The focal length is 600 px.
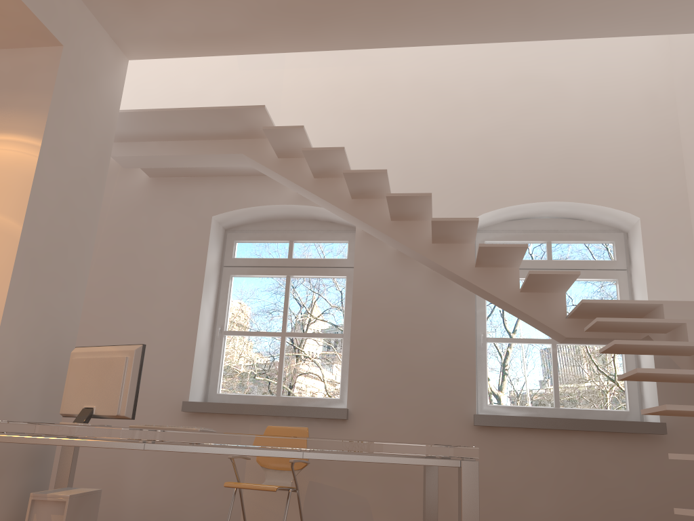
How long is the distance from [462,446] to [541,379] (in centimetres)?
425

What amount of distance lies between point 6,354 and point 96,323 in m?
2.00

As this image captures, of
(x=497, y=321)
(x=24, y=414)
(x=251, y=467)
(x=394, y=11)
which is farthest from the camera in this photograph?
(x=497, y=321)

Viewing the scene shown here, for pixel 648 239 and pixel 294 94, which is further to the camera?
pixel 294 94

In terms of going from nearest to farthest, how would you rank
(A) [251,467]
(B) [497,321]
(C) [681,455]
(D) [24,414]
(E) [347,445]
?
(C) [681,455] → (E) [347,445] → (D) [24,414] → (A) [251,467] → (B) [497,321]

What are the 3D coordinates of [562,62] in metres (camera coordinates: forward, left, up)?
(5.33, -1.91, 1.75)

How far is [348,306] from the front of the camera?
528cm

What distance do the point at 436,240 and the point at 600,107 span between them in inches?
84.4

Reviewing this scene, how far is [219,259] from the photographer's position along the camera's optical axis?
18.3 feet

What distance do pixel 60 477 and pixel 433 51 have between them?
4.53 m

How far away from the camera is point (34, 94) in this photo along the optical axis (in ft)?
11.9

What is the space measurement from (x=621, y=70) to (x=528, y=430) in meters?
3.19

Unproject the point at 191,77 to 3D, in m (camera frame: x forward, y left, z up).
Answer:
(5.86, 1.52, 1.78)

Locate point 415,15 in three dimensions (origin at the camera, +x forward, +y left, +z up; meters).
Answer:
(3.88, -0.44, 1.58)

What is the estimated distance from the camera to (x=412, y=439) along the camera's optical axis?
179 inches

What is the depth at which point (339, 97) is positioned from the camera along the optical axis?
5557 mm

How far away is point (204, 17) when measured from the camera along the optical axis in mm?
3993

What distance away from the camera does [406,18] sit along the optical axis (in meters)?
3.91

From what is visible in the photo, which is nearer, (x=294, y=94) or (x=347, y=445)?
(x=347, y=445)

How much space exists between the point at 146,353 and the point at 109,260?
3.11 ft

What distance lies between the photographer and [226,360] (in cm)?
713

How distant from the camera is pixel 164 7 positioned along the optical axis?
12.9 feet

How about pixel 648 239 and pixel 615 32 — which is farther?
pixel 648 239
